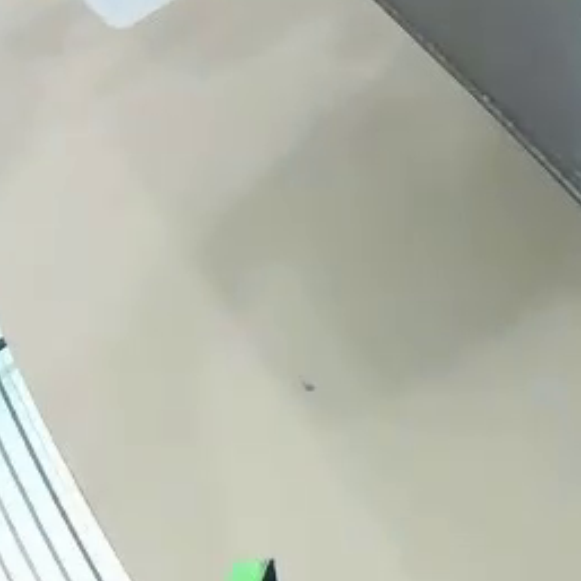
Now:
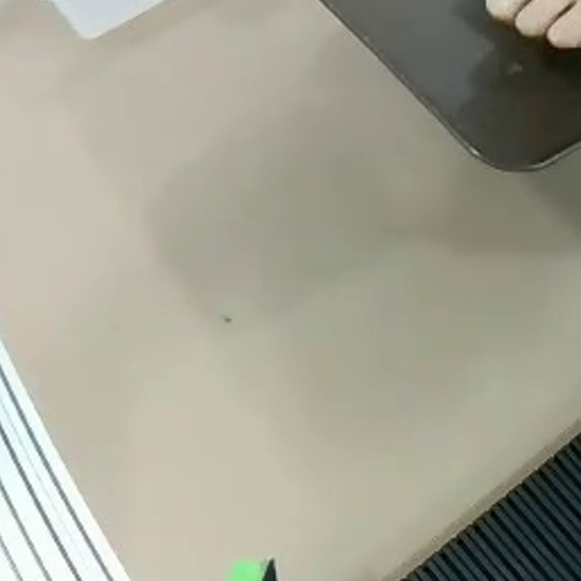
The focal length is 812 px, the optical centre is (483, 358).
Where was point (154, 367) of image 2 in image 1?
[222, 445]
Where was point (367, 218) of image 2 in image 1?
[475, 250]
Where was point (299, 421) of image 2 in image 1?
[404, 515]
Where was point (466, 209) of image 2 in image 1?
out of view
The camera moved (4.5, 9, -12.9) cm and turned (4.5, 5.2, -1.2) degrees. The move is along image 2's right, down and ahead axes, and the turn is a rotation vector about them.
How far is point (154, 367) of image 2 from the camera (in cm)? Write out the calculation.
In image 1: (222, 445)
Lens distortion: too large to triangulate
Estimated depth ≈ 64.6 cm
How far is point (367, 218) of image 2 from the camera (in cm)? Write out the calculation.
In image 1: (475, 250)
Lens distortion: small
Without the rotation = (475, 250) rotated by (-4.5, -5.2, 1.2) degrees = (403, 313)
Shift in y = 313 - 218 = 95 px
Pixels from centre = 313 - 358 = -45 px
Depth = (focal length * move down - pixels from centre * move ahead) / shift = (812 * 9 - (-45) * (-12.9)) / 95 = (7308 - 580.5) / 95 = 6727.5 / 95 = 70.8 cm
